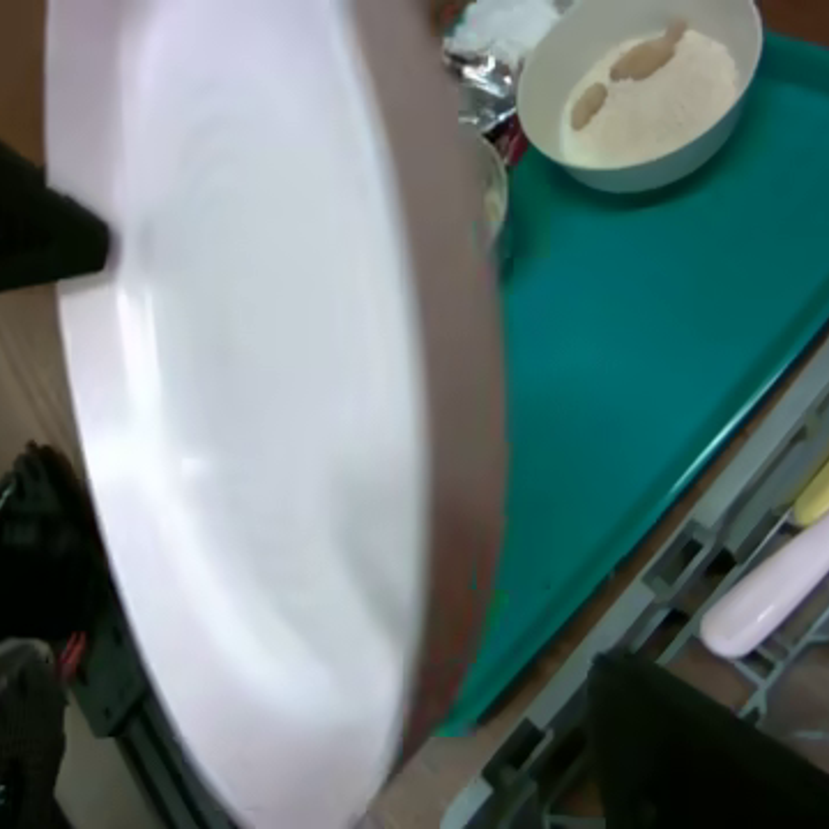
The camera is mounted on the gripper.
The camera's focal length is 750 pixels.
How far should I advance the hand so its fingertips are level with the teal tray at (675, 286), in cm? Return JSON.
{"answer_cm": 31.2}
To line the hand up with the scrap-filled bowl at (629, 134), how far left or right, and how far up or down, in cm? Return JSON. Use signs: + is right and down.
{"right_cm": 17.0, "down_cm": -3.9}
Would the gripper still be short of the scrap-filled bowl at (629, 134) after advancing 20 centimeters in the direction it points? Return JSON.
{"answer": true}
